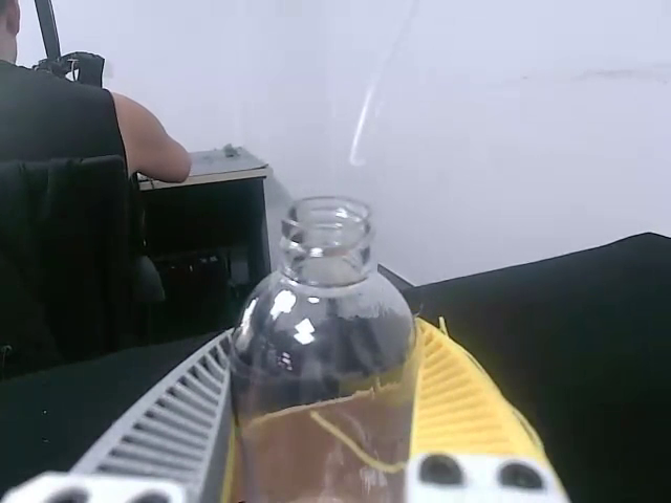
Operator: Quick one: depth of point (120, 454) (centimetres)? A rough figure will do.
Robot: 8 centimetres.
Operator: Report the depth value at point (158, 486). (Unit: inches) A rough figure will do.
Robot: 3 inches.
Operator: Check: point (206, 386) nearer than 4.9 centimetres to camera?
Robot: No.
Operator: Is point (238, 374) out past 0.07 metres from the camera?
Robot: Yes.
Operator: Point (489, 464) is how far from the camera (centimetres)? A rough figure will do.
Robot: 8 centimetres.
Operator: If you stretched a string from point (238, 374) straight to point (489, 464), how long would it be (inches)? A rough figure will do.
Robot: 2 inches.
